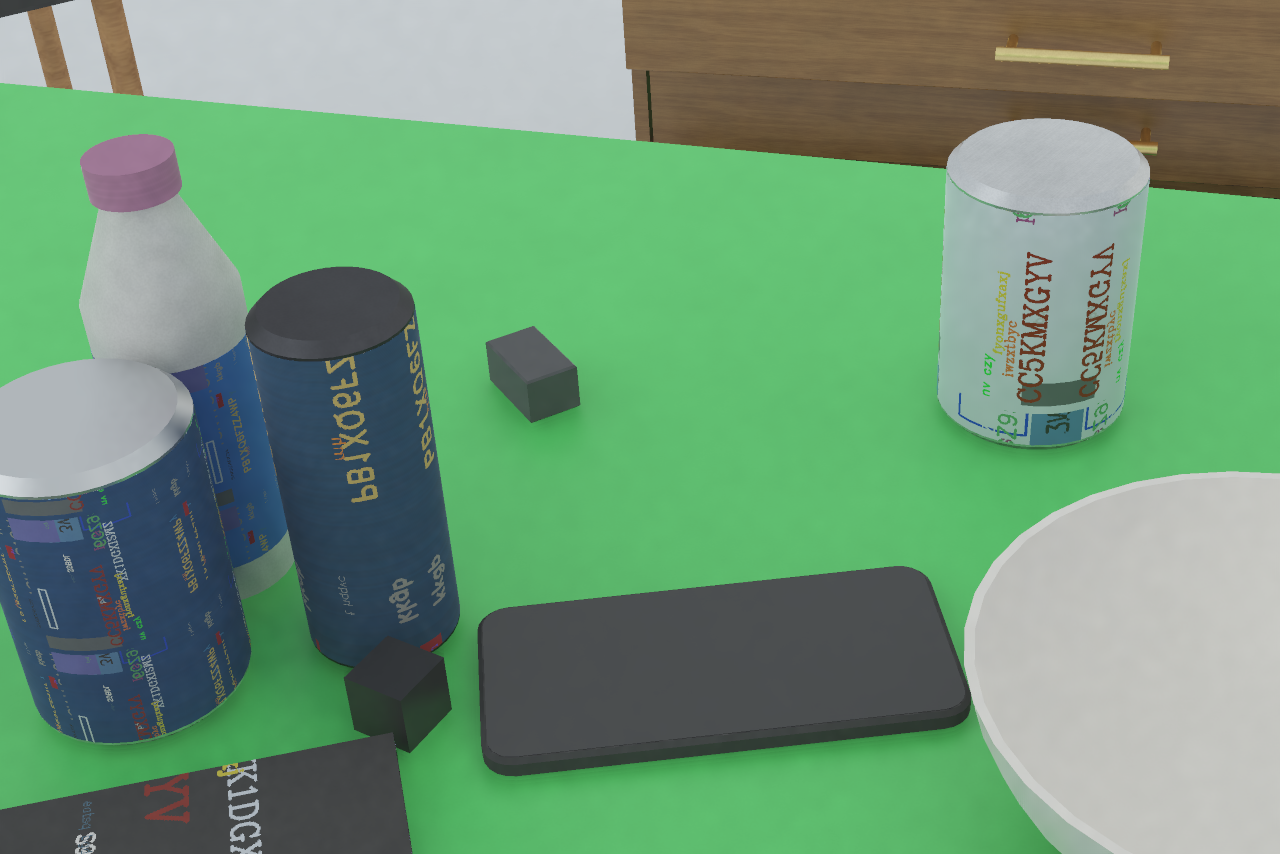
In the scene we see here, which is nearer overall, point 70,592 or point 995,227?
point 70,592

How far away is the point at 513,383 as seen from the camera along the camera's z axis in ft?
2.419

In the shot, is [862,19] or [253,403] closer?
[253,403]

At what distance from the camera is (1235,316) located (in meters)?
0.772

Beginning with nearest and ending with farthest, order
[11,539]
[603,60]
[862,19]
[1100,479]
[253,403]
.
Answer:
1. [11,539]
2. [253,403]
3. [1100,479]
4. [862,19]
5. [603,60]

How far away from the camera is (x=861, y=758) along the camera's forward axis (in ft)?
1.869

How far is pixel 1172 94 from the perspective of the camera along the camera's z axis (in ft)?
4.496

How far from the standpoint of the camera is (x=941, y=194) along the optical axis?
0.878 meters

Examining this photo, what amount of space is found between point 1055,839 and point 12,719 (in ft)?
1.144

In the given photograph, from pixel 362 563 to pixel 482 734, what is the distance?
0.068 m

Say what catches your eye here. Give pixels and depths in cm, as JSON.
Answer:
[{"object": "can", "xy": [115, 553], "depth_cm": 54.7}, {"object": "bottle", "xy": [184, 333], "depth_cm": 58.9}]

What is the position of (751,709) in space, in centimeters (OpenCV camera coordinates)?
(3.6, 9.1, 57.9)

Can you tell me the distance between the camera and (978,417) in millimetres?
699

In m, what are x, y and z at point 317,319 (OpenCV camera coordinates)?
(-0.099, -0.033, 0.551)

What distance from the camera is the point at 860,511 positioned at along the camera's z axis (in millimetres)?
675

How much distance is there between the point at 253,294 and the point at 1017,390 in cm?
36.2

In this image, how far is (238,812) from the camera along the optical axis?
0.552 metres

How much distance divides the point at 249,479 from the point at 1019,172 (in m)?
0.299
